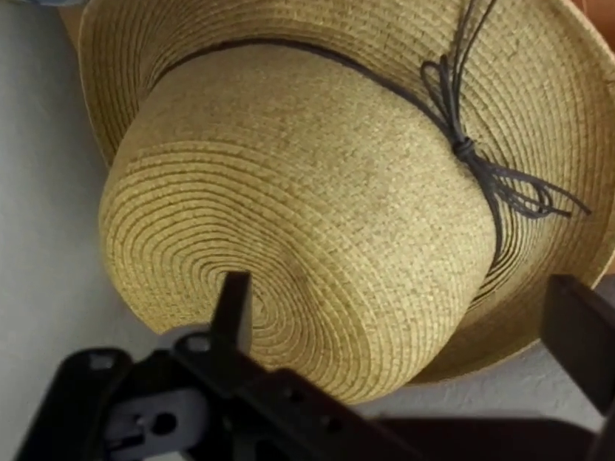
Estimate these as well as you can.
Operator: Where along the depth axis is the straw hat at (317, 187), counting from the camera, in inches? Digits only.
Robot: 7
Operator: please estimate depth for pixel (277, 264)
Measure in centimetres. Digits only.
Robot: 20
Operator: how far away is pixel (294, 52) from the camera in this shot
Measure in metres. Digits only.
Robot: 0.24
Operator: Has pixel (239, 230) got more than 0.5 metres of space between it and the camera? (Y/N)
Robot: N
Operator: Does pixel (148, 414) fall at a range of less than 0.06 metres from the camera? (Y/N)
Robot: N
